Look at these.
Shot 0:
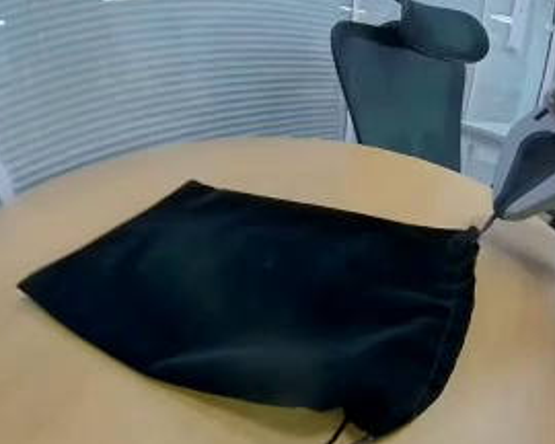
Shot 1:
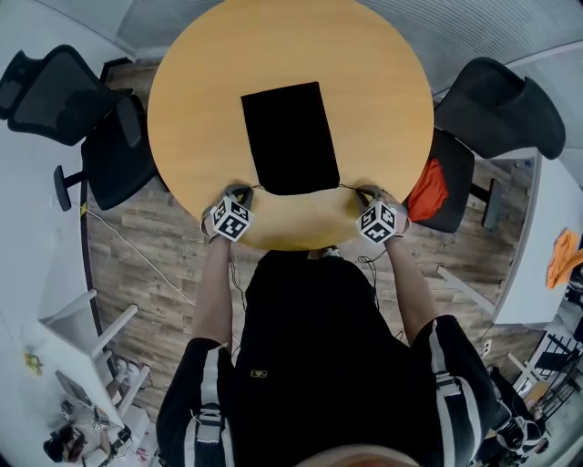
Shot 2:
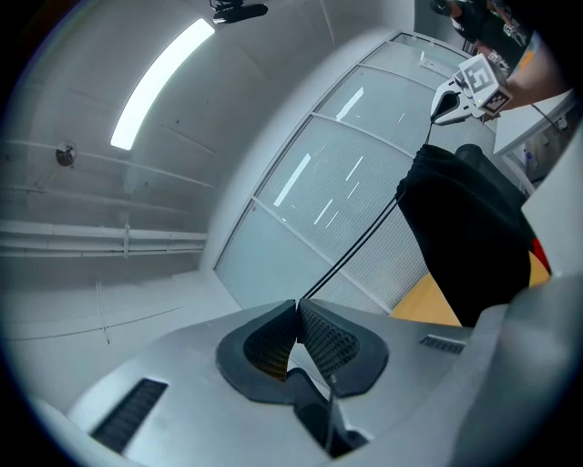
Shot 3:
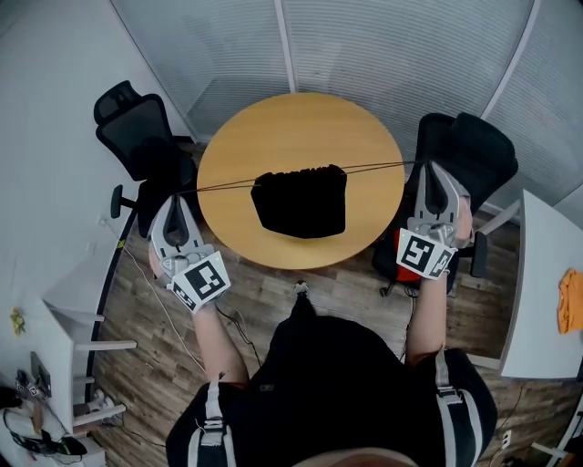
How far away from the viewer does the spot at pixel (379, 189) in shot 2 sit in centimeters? Around 94.0 cm.
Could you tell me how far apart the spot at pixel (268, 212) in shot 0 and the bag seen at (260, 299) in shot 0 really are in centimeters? Around 13.9 cm.
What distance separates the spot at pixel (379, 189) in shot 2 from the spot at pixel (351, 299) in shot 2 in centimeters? Around 89.0 cm.
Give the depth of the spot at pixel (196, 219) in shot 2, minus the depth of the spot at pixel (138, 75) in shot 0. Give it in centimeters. 99.3 cm.
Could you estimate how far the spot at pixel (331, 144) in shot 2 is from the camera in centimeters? Around 109.4 cm.
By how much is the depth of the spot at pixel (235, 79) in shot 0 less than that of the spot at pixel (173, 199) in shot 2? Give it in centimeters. 64.9 cm.
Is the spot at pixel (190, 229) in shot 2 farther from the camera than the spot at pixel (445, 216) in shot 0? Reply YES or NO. YES.
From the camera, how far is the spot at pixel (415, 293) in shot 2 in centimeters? Around 73.1 cm.
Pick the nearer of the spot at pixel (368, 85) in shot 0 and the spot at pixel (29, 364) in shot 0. The spot at pixel (29, 364) in shot 0.
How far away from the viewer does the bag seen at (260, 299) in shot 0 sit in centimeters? Around 21.3 cm.
